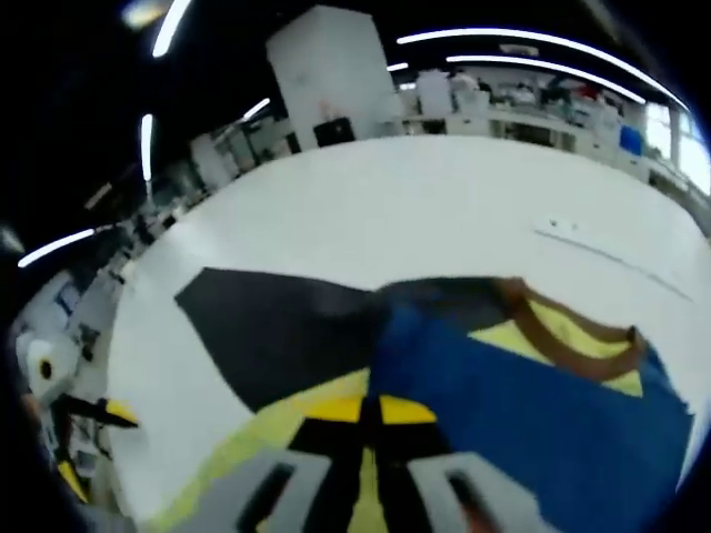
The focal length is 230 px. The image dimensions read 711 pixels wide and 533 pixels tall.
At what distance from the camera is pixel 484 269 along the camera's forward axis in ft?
0.637

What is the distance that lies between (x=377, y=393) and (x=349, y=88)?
2838mm

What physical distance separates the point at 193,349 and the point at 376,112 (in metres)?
2.890

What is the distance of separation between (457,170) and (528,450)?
0.460m

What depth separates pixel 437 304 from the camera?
170 mm

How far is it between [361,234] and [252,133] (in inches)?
230.81

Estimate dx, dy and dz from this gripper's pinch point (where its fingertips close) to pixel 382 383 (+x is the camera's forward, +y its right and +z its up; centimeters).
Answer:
(0.2, -0.2, -0.1)

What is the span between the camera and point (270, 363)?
0.171 m

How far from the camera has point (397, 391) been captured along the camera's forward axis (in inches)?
4.97

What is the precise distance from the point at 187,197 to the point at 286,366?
235.99 inches

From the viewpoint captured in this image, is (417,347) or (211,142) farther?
(211,142)

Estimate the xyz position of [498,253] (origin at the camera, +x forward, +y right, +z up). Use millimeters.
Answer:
(204, 131, 34)

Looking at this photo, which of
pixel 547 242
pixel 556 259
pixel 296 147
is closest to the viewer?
pixel 556 259

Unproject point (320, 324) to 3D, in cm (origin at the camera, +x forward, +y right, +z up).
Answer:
(18.9, -3.8, -3.1)

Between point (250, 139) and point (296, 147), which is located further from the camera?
point (250, 139)

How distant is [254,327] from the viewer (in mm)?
207

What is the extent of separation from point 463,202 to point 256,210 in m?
0.464

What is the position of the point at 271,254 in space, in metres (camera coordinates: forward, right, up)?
(0.308, -0.134, 0.046)

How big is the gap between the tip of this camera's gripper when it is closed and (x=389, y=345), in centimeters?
2.8

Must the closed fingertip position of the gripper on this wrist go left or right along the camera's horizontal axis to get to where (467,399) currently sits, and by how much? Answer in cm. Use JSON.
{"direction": "right", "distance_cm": 4.8}

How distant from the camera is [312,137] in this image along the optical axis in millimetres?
2314

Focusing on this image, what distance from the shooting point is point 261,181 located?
0.817m

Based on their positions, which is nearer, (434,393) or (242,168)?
(434,393)

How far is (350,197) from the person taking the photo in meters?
0.392

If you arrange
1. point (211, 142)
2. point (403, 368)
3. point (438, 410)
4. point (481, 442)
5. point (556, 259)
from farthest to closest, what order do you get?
1. point (211, 142)
2. point (556, 259)
3. point (403, 368)
4. point (438, 410)
5. point (481, 442)

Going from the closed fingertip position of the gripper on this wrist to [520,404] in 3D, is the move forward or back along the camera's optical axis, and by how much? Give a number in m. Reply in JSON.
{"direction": "back", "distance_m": 0.025}

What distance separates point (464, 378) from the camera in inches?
5.01
